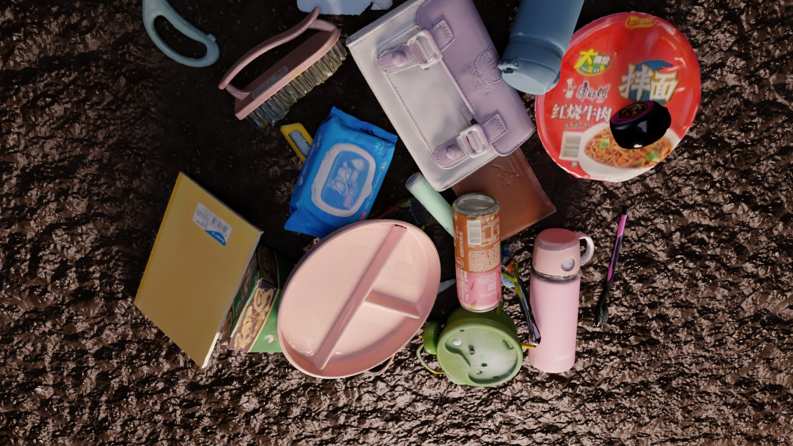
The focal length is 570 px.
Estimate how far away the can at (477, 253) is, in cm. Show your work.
Edge pixels: (475, 193), (479, 312)
Real size across the line of sight ≈ 15.0 cm
Size in pixels = √((479 − 475)² + (312 − 193)²) = 119 px
Depth = focal length × real size ÷ size in pixels = 570 × 15.0 ÷ 119 = 71.8 cm
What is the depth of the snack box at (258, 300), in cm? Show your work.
Edge pixels: (263, 246), (247, 352)
Real size across the line of sight ≈ 13.9 cm
Size in pixels = √((263 − 247)² + (352 − 246)²) = 107 px
Depth = focal length × real size ÷ size in pixels = 570 × 13.9 ÷ 107 = 74.0 cm
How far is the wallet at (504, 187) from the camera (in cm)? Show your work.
Edge pixels: (456, 195), (524, 154)
Real size across the line of sight ≈ 10.2 cm
Size in pixels = √((524 − 456)² + (195 − 154)²) = 79 px
Depth = focal length × real size ÷ size in pixels = 570 × 10.2 ÷ 79 = 73.6 cm
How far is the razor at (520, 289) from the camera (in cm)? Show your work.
Edge pixels: (501, 250), (537, 345)
Real size across the line of sight ≈ 13.6 cm
Size in pixels = √((537 − 501)² + (345 − 250)²) = 102 px
Depth = focal length × real size ÷ size in pixels = 570 × 13.6 ÷ 102 = 76.0 cm
